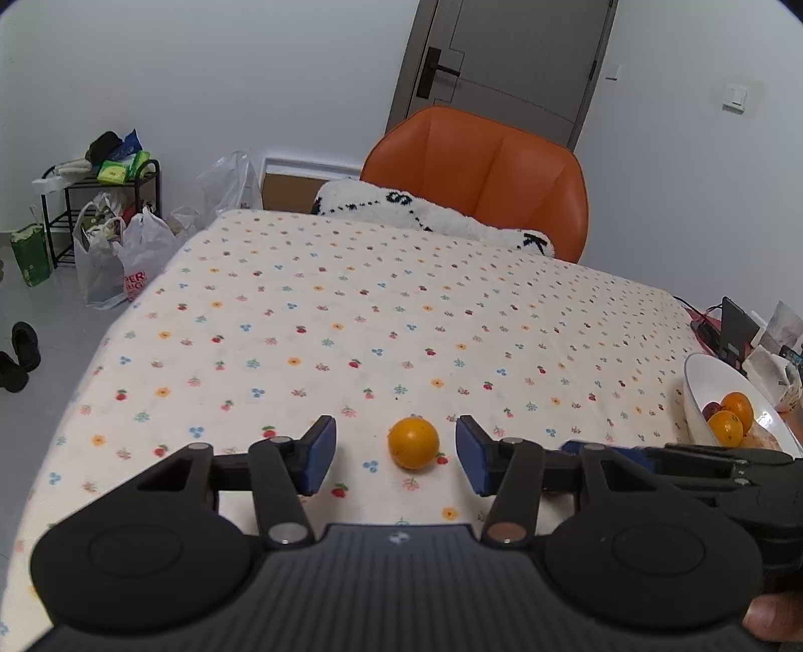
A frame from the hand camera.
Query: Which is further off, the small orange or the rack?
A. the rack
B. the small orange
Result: A
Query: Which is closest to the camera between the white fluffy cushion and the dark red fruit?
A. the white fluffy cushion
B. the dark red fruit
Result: B
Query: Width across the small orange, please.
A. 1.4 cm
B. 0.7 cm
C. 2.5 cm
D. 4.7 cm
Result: C
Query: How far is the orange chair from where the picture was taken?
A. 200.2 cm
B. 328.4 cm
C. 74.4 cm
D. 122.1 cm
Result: C
